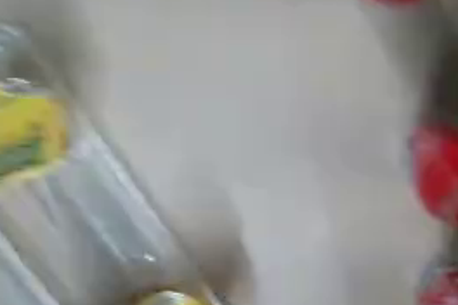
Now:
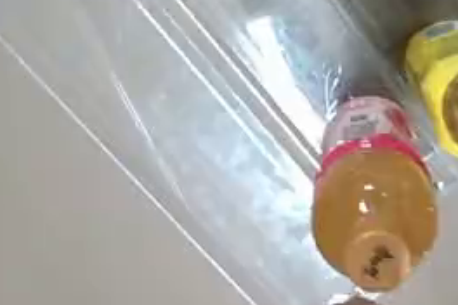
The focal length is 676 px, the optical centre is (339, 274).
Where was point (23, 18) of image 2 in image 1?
out of view
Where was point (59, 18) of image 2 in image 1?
out of view
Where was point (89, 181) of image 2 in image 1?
out of view
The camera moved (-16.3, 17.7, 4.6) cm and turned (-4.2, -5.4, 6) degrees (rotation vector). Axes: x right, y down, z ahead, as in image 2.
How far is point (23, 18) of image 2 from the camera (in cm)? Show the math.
Match in image 1: out of view, so can't triangulate
Depth ≈ 53.0 cm
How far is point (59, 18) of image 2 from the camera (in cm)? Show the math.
Match in image 1: out of view, so can't triangulate
Depth ≈ 53.0 cm
